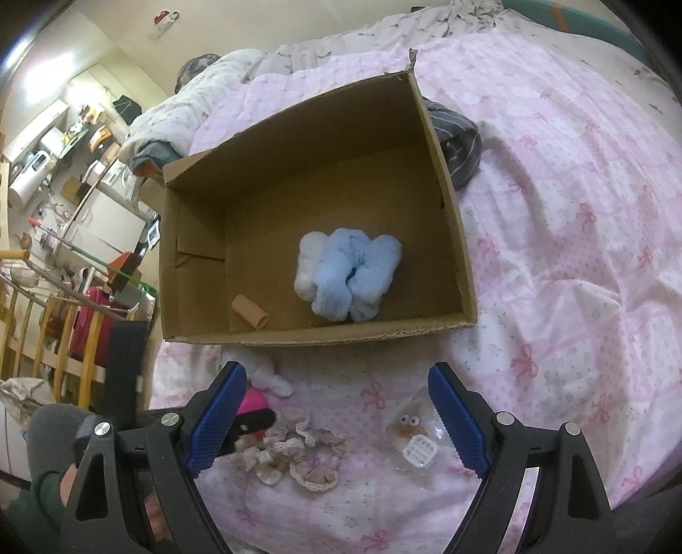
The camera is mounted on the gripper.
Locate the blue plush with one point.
(346, 271)

